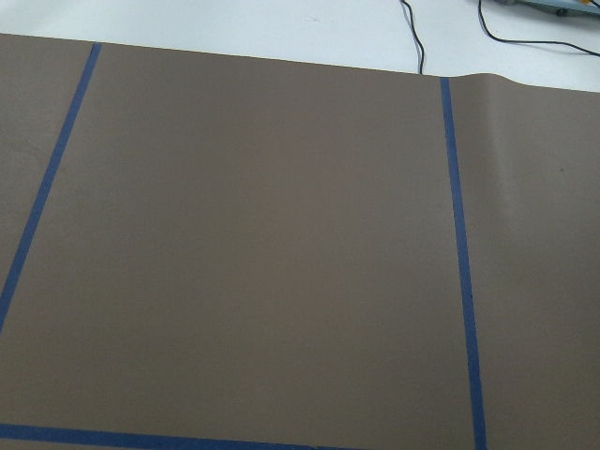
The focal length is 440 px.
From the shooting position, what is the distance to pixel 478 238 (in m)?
0.42

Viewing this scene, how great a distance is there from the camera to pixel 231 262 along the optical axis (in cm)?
39.5

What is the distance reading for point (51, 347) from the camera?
1.160 ft

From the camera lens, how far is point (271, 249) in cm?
40.3

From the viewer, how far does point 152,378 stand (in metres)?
0.35

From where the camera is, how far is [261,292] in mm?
385

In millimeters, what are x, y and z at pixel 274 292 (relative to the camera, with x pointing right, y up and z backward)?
(-23, -58, -386)

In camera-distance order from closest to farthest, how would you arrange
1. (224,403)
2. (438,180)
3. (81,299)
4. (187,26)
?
(224,403), (81,299), (438,180), (187,26)

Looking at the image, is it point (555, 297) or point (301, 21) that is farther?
point (301, 21)

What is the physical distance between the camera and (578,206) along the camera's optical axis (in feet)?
1.47

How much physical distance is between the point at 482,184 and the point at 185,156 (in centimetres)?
30.5

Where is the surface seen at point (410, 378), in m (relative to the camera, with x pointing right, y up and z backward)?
(0.091, -0.126, -0.363)

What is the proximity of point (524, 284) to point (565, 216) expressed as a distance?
0.10 meters

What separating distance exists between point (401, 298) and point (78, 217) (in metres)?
0.30

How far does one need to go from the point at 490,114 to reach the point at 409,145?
10.8cm

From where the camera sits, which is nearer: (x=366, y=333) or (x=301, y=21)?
(x=366, y=333)

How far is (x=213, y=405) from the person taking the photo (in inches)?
13.55

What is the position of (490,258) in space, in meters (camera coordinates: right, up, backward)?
(0.181, -0.029, -0.415)

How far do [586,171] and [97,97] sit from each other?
0.53 m

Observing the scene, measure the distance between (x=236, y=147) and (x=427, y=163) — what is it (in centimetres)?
19.8

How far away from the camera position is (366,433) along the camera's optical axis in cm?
34.4

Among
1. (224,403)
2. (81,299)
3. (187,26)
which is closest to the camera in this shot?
(224,403)

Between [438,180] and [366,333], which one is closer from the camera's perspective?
[366,333]
